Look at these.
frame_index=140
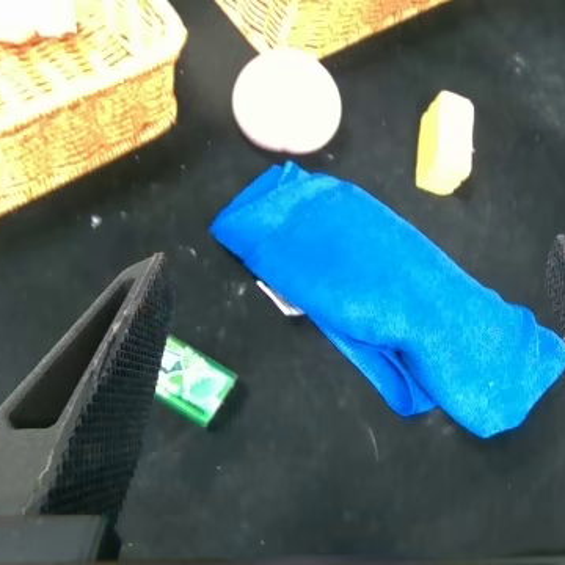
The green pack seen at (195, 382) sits 25.4 centimeters from the camera.
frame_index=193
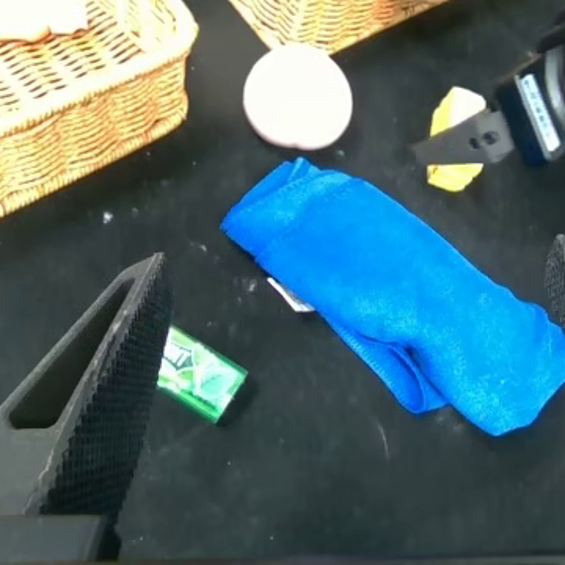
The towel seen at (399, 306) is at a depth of 26.2 centimeters.
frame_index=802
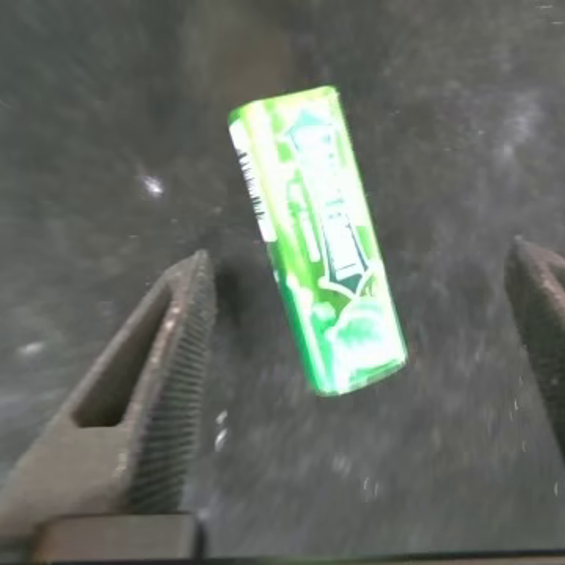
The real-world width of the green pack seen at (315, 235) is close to 2.9 centimeters.
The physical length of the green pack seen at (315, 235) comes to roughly 8.3 centimeters.
